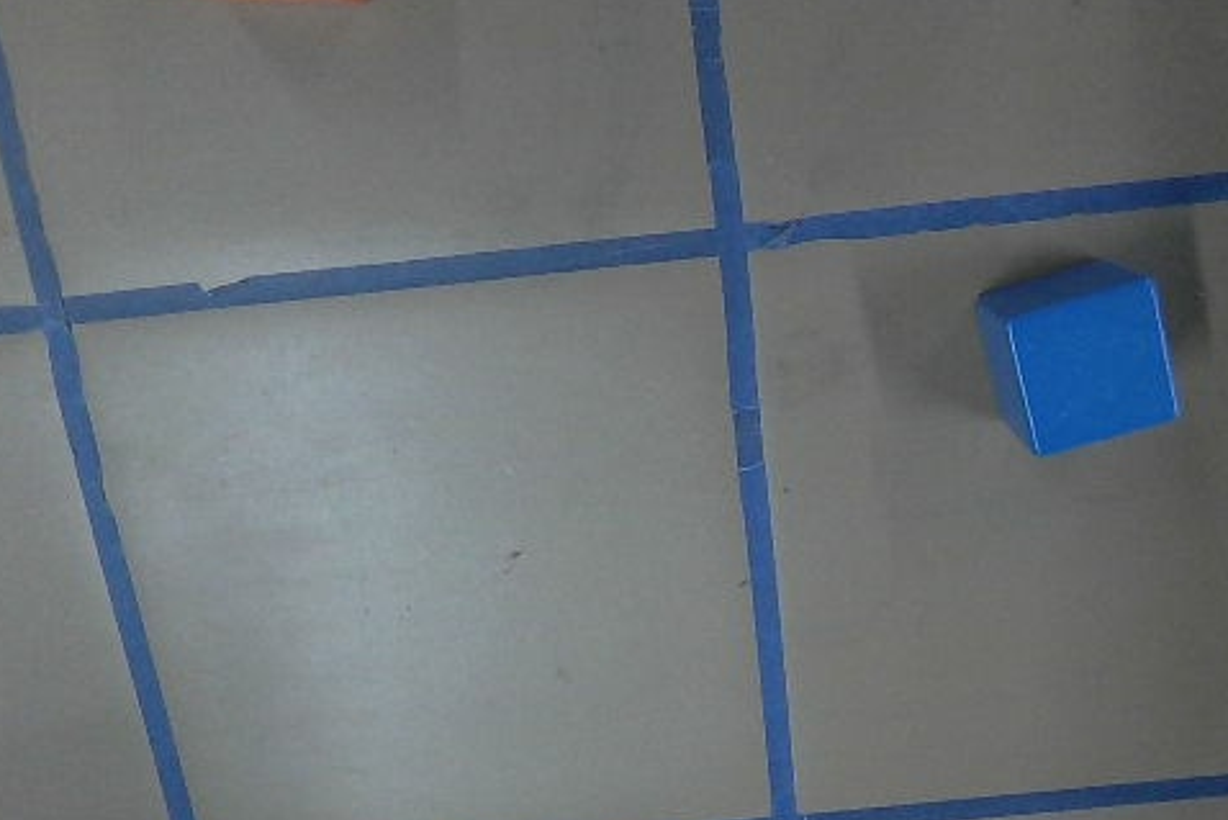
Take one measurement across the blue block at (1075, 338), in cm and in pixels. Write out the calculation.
Real span: about 6.0 cm
Edges: (1059, 273), (1101, 440)
Span in the image = sqrt((1101 - 1059)^2 + (440 - 273)^2) = 172 px
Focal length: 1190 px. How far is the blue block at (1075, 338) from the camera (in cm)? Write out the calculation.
Depth = focal length * real span / span in the image = 1190 * 6.0 / 172 = 41.5 cm
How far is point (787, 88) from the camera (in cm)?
40.7
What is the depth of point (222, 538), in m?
0.452
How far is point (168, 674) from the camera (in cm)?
46.8
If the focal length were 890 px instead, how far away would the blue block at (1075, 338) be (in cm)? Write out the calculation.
Depth = focal length * real span / span in the image = 890 * 6.0 / 172 = 31.0 cm
